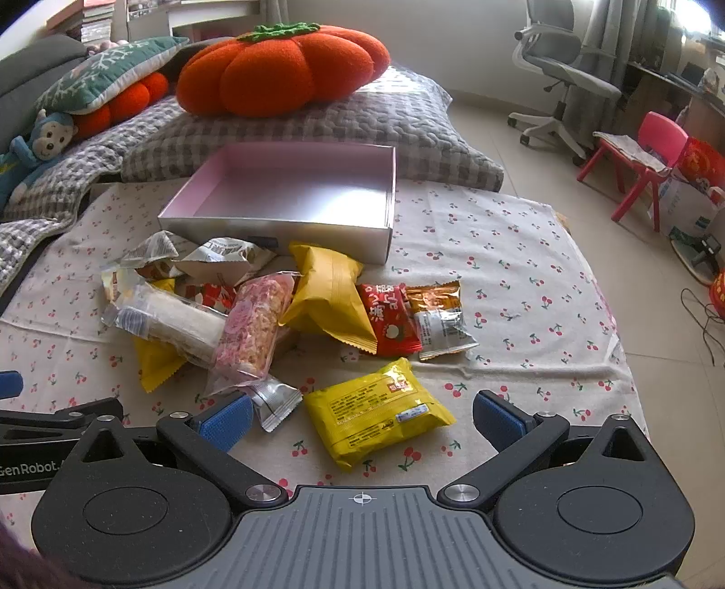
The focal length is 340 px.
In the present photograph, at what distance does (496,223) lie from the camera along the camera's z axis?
398mm

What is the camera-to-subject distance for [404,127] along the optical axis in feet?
1.450

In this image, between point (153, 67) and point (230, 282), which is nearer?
point (230, 282)

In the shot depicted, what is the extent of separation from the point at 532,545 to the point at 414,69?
7.825 feet

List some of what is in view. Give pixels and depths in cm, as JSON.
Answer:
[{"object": "red packet", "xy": [389, 319], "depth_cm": 26.3}, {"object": "office chair", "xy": [557, 68], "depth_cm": 109.9}, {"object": "small yellow packet", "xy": [378, 410], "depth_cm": 21.4}]

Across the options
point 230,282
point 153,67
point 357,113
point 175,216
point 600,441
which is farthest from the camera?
point 153,67

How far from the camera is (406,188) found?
44.0cm

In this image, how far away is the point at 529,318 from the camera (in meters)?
0.300

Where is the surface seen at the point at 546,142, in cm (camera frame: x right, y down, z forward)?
(103.1, -95.9, 152.8)

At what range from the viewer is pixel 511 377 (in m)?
0.258

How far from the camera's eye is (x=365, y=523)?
0.163 feet

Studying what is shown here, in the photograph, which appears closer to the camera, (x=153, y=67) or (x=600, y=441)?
(x=600, y=441)

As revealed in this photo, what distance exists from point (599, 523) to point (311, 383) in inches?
8.85

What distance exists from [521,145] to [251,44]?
5.060 ft

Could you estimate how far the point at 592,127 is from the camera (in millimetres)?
1459

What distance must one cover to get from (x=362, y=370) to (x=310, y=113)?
40.8 centimetres

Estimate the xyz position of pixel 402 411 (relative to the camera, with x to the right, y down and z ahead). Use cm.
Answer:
(2.5, 6.5, 21.5)

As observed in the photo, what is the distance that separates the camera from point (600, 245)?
0.947 meters
